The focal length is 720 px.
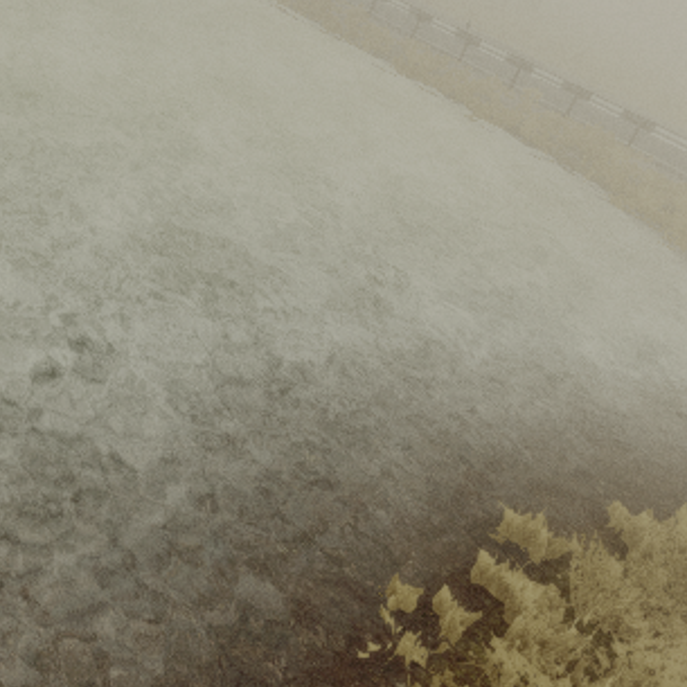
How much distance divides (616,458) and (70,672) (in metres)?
6.53

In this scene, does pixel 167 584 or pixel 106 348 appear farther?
pixel 106 348

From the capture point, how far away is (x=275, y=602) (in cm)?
559

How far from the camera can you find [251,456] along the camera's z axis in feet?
21.8

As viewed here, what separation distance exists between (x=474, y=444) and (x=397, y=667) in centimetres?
297

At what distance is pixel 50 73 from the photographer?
40.2 feet

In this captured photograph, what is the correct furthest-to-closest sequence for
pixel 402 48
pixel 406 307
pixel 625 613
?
pixel 402 48 → pixel 406 307 → pixel 625 613

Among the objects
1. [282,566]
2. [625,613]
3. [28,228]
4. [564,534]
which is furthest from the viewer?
[28,228]

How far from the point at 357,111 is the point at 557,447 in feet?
36.5

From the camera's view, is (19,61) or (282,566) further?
(19,61)

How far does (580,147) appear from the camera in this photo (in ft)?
65.0

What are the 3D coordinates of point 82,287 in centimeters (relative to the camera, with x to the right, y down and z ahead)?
(-290, -64, 764)

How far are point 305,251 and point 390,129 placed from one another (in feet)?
25.9

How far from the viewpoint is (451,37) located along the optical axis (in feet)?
85.4

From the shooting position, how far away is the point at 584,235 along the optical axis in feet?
50.6

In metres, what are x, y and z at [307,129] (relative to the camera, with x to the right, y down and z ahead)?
(-0.80, -4.57, 14.82)

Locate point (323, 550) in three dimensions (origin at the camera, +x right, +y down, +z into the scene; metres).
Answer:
(-0.21, 1.64, 6.14)

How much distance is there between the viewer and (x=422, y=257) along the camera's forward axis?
11.6 m

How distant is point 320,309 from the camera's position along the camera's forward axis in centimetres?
914

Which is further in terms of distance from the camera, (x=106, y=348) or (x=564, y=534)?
(x=564, y=534)

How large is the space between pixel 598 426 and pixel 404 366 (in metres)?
2.50
